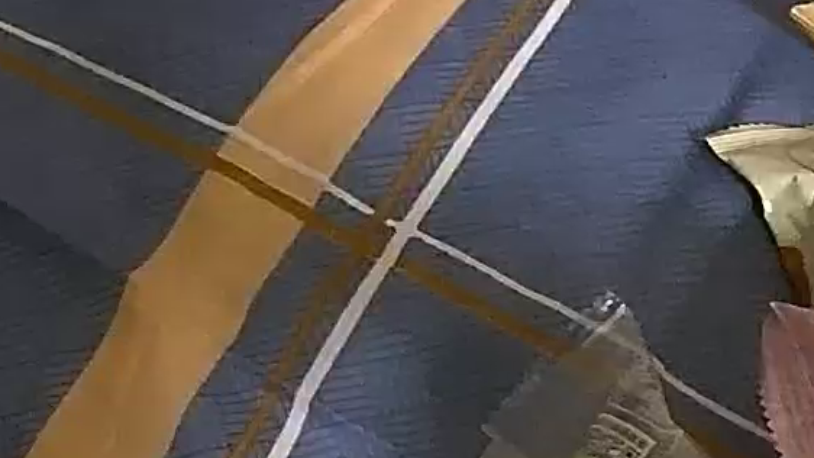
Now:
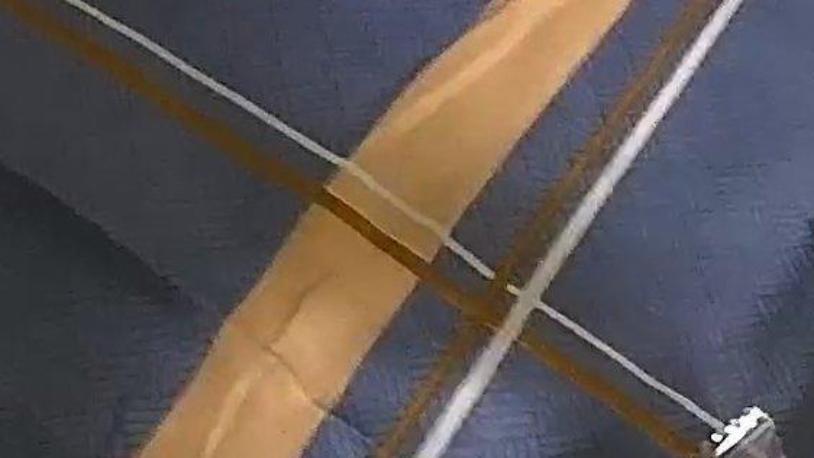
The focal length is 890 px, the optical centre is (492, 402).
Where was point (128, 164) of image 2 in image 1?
[46, 155]
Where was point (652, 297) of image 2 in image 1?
[526, 216]
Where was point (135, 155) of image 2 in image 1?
[52, 147]
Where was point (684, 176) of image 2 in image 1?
[555, 103]
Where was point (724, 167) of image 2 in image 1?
[597, 90]
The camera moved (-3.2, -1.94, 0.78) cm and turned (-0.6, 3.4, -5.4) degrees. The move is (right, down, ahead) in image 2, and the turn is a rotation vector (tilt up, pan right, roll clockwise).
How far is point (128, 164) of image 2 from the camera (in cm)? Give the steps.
In image 1: (46, 155)
Lens distortion: too large to triangulate
Estimated depth ≈ 16.1 cm
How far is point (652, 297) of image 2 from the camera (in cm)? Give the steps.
In image 1: (526, 216)
Lens distortion: small
With the camera's turn undone = (526, 216) rotated by (0.6, -3.4, 5.4) degrees = (491, 208)
Shift in x = 491 - 652 = -161 px
Pixels from centre = 491 - 492 = -1 px
Depth = (focal length * move right - pixels from centre * move ahead) / shift = (890 * (-3.2) - (-1) * 0.78) / (-161) = (-2848 - (-0.78)) / (-161) = -2847.22 / (-161) = 17.7 cm
